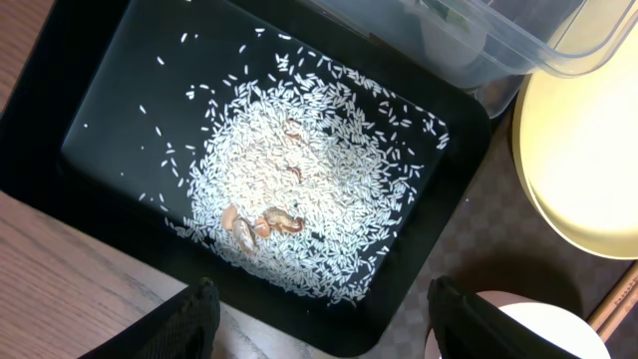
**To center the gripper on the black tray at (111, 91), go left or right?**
left

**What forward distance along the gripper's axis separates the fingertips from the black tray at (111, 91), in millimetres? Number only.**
163

